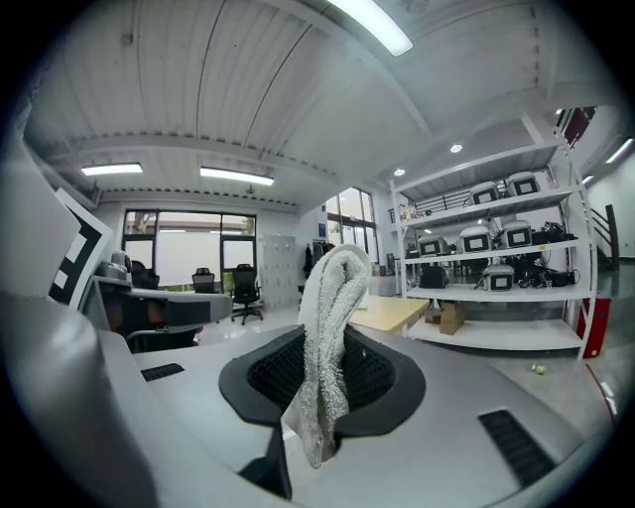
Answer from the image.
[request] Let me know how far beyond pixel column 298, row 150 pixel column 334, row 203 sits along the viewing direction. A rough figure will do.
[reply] Around 3.7 m
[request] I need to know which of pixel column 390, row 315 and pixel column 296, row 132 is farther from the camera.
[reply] Pixel column 296, row 132
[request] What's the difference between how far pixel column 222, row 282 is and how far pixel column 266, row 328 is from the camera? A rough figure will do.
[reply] Around 1.0 m
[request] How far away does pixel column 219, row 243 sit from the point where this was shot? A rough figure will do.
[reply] Around 3.3 m
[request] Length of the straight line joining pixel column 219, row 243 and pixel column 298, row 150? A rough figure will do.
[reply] Around 2.9 m
